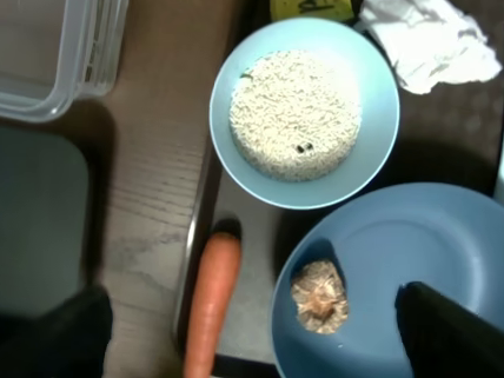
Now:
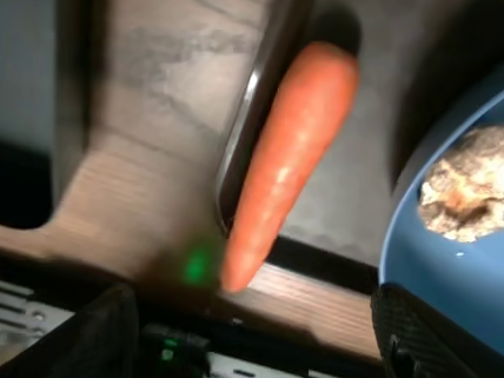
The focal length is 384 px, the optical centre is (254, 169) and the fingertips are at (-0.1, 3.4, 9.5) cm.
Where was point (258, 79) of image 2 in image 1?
[189, 256]
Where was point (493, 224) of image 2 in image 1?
[338, 318]
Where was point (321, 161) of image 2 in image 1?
[231, 298]
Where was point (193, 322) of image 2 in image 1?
out of view
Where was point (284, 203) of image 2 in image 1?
[212, 326]
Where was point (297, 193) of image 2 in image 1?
[221, 320]
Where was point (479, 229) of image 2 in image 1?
[332, 323]
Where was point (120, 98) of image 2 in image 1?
[110, 278]
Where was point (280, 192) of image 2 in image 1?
[211, 321]
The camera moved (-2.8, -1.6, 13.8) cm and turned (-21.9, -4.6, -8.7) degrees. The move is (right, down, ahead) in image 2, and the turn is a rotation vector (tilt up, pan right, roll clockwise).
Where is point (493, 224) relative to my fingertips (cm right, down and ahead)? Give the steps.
Match in image 1: (338, 318)
Lens distortion: small
Corrected for the turn = (338, 318) rotated by (21.9, 4.6, 8.7) degrees = (352, 178)
Shift in x = 352 - 493 = -141 px
Pixels from centre = 352 - 254 = 98 px
Depth = (focal length · move right - pixels from centre · move ahead) / shift = (384 · (-2.8) - 98 · 13.8) / (-141) = (-1075.2 - 1352.4) / (-141) = -2427.6 / (-141) = 17.2 cm
Right of the camera = (x - centre x) · depth / focal length = (493 - 254) · 17.2 / 384 = 10.7 cm
Down from the camera = (y - centre y) · depth / focal length = (224 - 169) · 17.2 / 384 = 2.5 cm
From the fingertips = (right, down, depth) - fingertips = (10.7, 2.5, 17.2) - (-0.1, 3.4, 9.5) = (10.8, -0.9, 7.7) cm
Between the fingers? no
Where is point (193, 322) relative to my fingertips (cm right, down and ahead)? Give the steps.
Match in image 1: out of view, so can't triangulate
Depth ≈ 27.3 cm
Right of the camera = (x - centre x) · depth / focal length = (193 - 254) · 27.3 / 384 = -4.3 cm
Down from the camera = (y - centre y) · depth / focal length = (322 - 169) · 27.3 / 384 = 10.9 cm
From the fingertips = (right, down, depth) - fingertips = (-4.3, 10.9, 27.3) - (-0.1, 3.4, 9.5) = (-4.2, 7.5, 17.8) cm
Between the fingers? no
